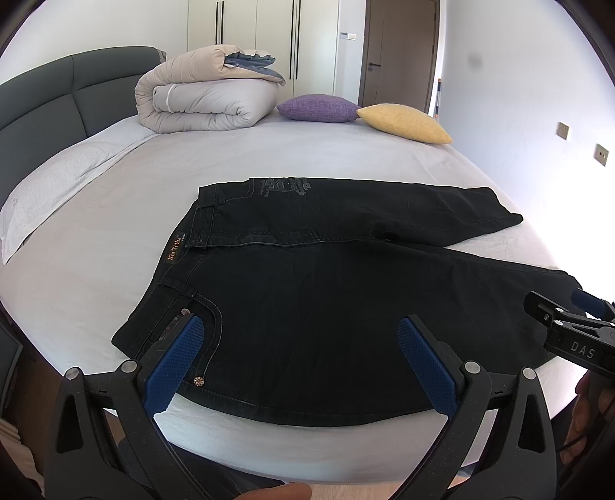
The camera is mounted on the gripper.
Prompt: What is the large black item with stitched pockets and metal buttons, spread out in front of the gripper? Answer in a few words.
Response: A pair of black jeans

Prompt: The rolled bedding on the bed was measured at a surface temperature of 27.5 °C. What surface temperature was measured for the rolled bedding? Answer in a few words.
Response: 27.5 °C

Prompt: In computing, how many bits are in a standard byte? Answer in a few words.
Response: Eight bits

Prompt: What depth would a depth sensor at the camera report for the white bed sheet @ x=192, y=162? Roughly is fine.
Response: 26 inches.

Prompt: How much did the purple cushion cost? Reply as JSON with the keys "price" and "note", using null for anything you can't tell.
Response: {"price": null, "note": "The photo doesn't show what the cushion cost."}

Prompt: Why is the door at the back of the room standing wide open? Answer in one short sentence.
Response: The brown door at the back looks closed, not wide open.

